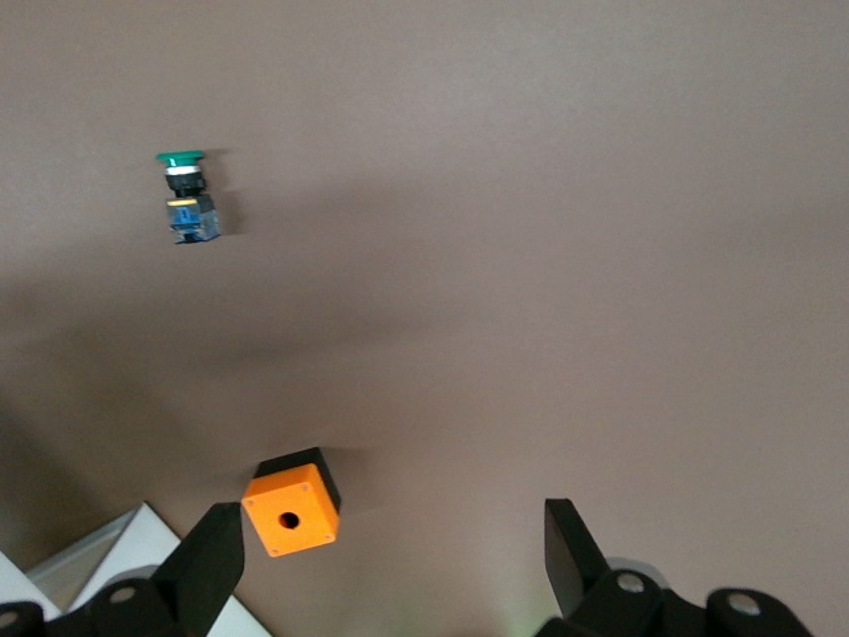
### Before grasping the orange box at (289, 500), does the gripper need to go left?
yes

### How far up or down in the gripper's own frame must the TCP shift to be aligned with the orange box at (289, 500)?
down 16.0 cm

